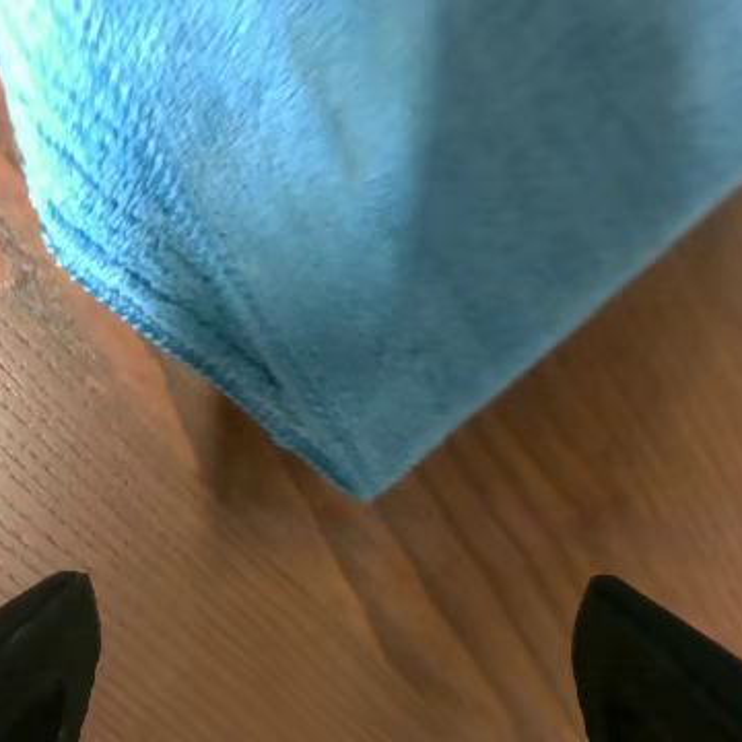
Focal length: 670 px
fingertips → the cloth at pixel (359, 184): 9.9 cm
